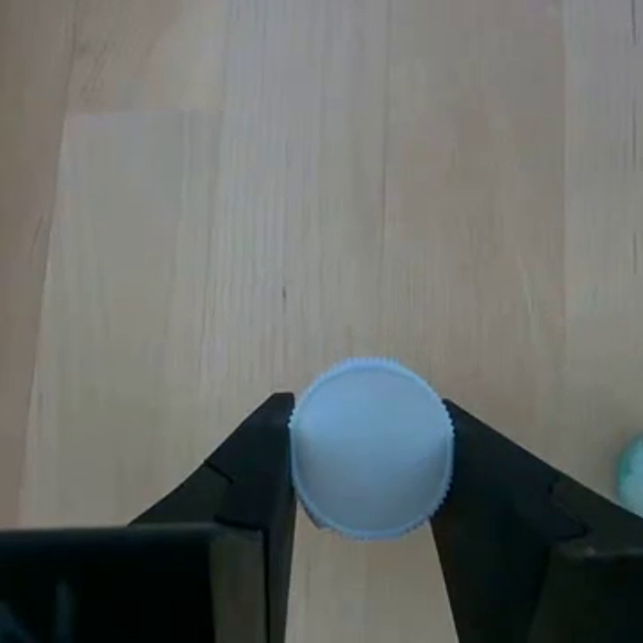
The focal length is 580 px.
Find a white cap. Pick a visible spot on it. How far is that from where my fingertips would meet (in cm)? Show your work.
Where the fingertips would meet: at (371, 428), depth ≈ 11.0 cm
White cap: at (370, 422), depth ≈ 8.7 cm
Forward = object depth − fingertip depth = 8.7 − 11.0 = -2.3 cm
Right of the fingertips ≈ -0.2 cm
Down from the fingertips ≈ -0.5 cm
Straight-line distance = √(forward² + right² + down²) = √((-2.3)² + (-0.2)² + (-0.5)²) = 2.4 cm
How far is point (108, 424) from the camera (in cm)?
15.4
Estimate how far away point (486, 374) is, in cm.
14.5
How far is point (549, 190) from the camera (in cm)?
14.9
